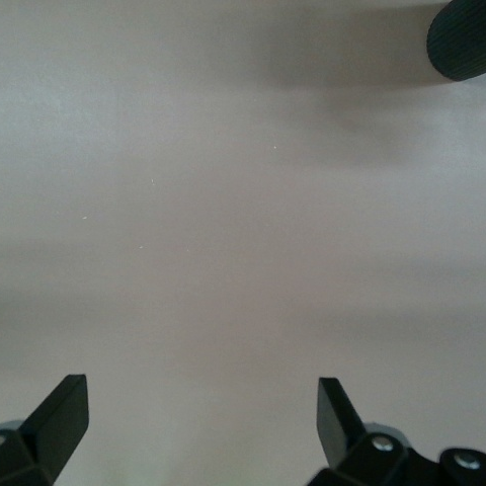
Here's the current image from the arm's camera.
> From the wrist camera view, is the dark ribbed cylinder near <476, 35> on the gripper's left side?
No
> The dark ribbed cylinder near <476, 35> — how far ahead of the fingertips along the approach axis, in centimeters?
23.9 cm
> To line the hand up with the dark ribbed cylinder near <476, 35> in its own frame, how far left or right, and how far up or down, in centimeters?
Right 25.0 cm; up 23.6 cm
